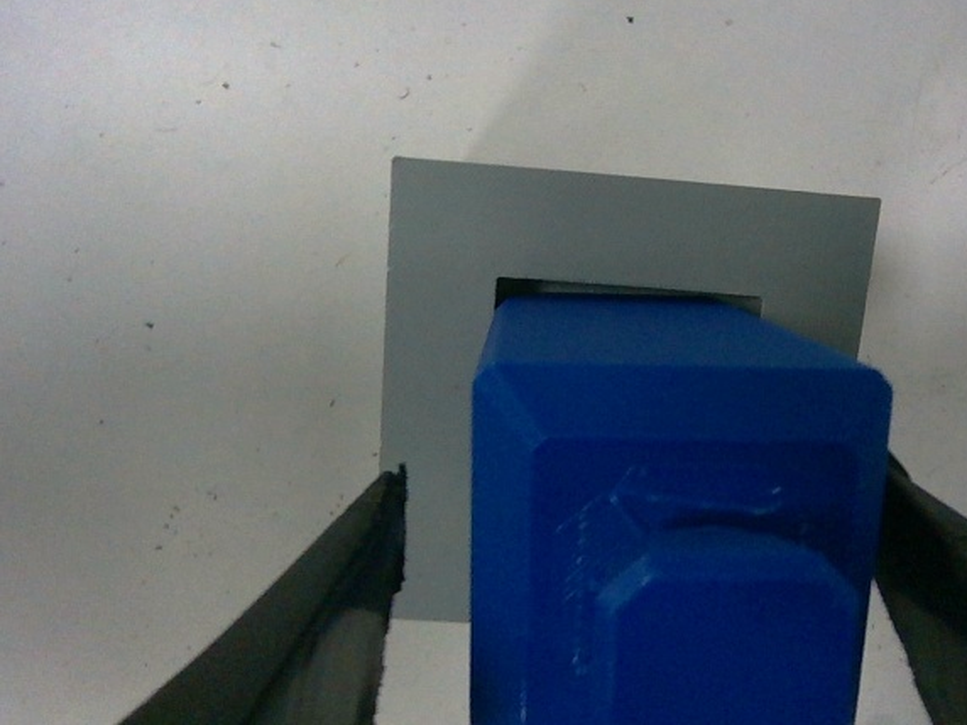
Prompt: Sideways, where's the blue block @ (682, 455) compared to the fingertips? Roughly is fine.
Response: right by 7 mm

Prompt: vertical offset of the blue block from the tool axis in the end effector's frame?
A) down by 23 mm
B) up by 23 mm
Response: B) up by 23 mm

Prompt: the depth at the blue block?
A) 48 mm
B) 105 mm
C) 71 mm
Response: C) 71 mm

